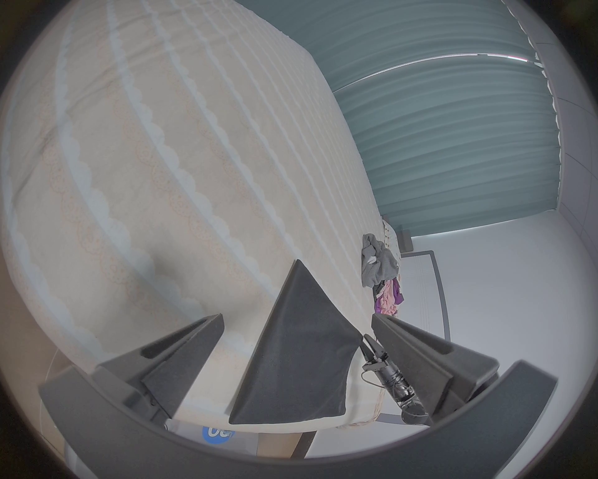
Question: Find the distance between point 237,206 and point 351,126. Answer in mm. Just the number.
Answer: 1502

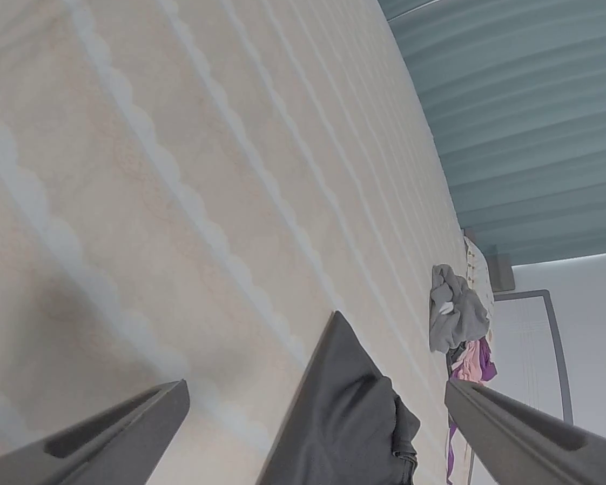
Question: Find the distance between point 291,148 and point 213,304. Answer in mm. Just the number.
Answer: 169

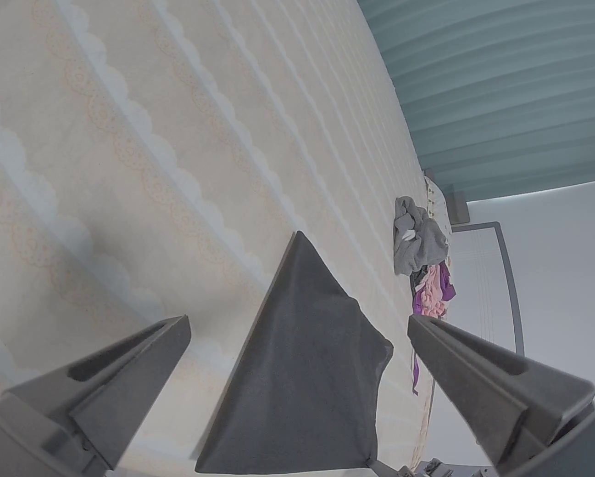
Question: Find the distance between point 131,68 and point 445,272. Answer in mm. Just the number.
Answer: 890

